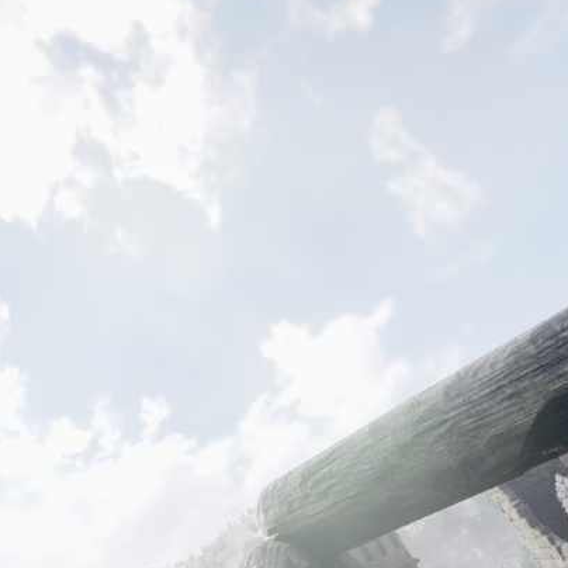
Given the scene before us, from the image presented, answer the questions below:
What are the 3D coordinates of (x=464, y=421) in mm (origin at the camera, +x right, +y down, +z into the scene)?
(670, 532, 1812)

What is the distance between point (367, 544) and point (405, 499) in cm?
3087

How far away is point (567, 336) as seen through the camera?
1.71 metres

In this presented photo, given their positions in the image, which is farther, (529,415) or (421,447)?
(421,447)

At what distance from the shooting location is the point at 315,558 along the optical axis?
6.85ft

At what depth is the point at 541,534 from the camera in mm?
19720

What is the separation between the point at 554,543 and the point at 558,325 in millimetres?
22146

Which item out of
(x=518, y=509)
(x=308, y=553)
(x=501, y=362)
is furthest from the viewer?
(x=518, y=509)

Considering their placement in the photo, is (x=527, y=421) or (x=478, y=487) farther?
(x=478, y=487)

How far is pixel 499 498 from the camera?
22330mm

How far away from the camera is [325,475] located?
2.11m

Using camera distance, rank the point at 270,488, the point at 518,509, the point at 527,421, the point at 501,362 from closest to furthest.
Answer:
1. the point at 527,421
2. the point at 501,362
3. the point at 270,488
4. the point at 518,509

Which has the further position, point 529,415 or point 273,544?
point 273,544

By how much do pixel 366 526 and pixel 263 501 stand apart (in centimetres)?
55

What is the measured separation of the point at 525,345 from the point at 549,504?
25510 mm

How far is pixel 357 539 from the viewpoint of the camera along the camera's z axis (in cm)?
203

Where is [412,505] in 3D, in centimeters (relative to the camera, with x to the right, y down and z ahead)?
(51, 92, 191)

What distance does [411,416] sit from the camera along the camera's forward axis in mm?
1972

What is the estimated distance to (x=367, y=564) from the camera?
1049 inches

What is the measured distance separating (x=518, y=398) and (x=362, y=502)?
30.0 inches

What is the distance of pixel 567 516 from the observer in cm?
2204

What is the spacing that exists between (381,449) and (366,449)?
0.27ft

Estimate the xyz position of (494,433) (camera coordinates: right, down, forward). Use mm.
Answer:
(744, 552, 1737)
